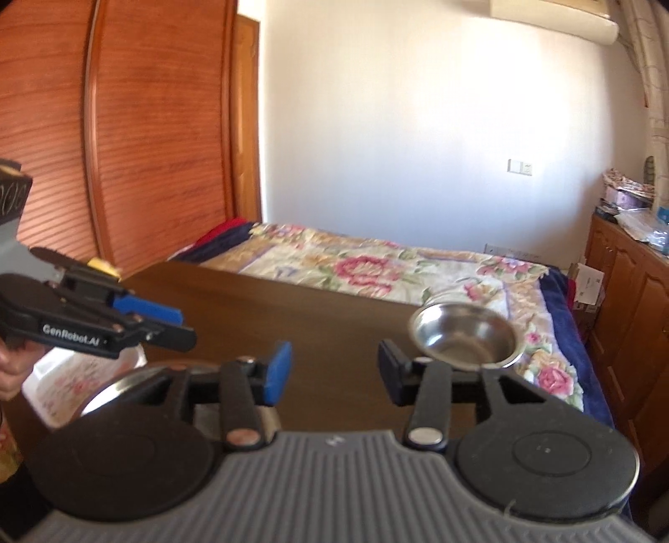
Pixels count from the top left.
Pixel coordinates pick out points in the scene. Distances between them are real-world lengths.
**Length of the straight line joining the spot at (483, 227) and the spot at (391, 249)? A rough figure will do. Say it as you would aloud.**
Three feet.

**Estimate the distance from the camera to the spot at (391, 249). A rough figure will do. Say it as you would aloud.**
Five feet.

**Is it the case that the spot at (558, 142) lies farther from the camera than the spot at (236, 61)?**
Yes.

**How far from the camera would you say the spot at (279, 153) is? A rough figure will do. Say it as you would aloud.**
Eight feet.

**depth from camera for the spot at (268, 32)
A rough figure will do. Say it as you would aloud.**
Six feet.

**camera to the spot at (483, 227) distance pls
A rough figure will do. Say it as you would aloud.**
Six feet.

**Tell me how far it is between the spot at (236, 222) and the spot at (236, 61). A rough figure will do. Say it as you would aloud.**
Three feet.

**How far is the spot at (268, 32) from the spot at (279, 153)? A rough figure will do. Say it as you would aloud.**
Four feet.

